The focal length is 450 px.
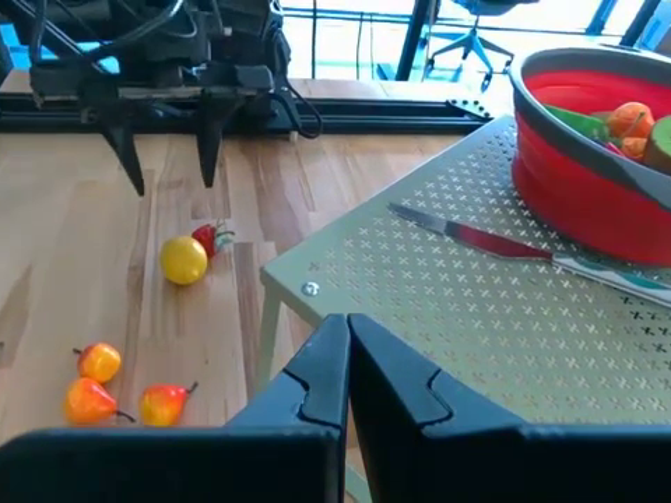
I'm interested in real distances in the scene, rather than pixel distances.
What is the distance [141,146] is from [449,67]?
3.023 meters

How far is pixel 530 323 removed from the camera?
10.18 inches

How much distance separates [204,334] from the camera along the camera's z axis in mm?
393

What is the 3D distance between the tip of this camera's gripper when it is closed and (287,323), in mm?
315

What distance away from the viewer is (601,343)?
0.839 feet

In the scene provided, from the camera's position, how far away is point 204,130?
1.231ft

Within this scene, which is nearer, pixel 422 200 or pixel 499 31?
pixel 422 200

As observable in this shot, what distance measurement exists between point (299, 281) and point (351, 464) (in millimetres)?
166

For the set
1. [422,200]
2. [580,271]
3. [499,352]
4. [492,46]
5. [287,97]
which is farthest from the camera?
[492,46]

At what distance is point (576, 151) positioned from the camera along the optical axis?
0.255 meters

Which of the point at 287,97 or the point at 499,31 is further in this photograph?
the point at 499,31

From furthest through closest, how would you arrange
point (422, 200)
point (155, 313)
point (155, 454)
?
point (155, 313)
point (422, 200)
point (155, 454)

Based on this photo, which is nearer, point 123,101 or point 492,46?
point 123,101

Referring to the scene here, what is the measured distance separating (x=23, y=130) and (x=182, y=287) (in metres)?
0.347

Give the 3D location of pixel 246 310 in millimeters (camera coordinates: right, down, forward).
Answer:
(-83, 55, 419)

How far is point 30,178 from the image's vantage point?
0.499 metres

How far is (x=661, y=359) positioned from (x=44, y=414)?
0.402m

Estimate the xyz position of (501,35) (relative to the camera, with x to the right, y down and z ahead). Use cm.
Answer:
(122.8, -161.0, 342.3)

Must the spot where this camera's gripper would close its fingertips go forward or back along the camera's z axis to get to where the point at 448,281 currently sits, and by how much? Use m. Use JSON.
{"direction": "forward", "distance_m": 0.162}

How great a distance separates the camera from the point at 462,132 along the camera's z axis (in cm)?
72.4

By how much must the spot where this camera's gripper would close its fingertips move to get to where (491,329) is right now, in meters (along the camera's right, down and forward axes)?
(0.080, 0.024, 0.141)

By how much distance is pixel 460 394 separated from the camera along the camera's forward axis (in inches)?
2.63

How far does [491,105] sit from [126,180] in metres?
0.588

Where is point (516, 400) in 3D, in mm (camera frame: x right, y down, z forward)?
(86, 71, 221)

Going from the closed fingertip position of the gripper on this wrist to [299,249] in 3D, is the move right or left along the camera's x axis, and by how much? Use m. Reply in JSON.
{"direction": "left", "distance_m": 0.026}

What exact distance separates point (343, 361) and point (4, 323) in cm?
40.6

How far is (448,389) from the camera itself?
6.9 centimetres
